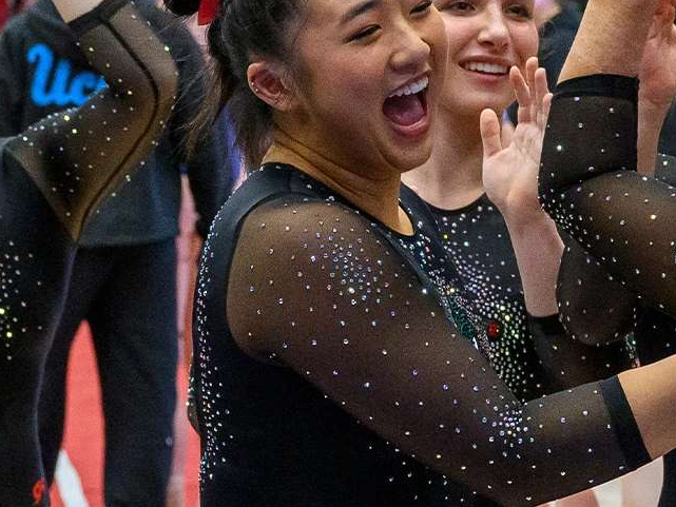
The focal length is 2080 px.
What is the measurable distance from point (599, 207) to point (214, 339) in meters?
0.47

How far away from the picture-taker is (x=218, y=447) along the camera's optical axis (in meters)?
2.45

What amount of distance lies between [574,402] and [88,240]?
3630 mm

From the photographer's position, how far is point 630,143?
244cm

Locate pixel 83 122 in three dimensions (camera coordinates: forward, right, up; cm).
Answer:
(345, -42, 22)

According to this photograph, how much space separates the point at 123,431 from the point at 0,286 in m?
2.56

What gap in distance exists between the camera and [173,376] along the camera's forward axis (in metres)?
5.99

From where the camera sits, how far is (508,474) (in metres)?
2.22

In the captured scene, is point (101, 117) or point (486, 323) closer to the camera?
point (486, 323)

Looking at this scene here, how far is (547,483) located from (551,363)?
687 mm

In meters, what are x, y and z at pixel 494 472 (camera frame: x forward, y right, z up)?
(2.23, 0.17, -0.23)

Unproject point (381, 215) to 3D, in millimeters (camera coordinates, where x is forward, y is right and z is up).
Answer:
(2508, 52, 46)

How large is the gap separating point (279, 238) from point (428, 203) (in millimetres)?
970

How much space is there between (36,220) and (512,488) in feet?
4.84

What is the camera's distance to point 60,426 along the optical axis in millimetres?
5729

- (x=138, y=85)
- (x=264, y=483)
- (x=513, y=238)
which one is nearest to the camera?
(x=264, y=483)

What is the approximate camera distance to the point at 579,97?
243cm

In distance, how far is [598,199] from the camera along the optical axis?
7.89 ft

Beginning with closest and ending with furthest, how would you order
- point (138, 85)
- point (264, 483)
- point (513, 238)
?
point (264, 483) → point (513, 238) → point (138, 85)

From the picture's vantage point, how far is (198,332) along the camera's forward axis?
96.0 inches

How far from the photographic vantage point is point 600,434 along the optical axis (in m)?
2.22

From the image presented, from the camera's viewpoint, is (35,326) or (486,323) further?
(35,326)

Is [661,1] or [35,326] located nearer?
[661,1]
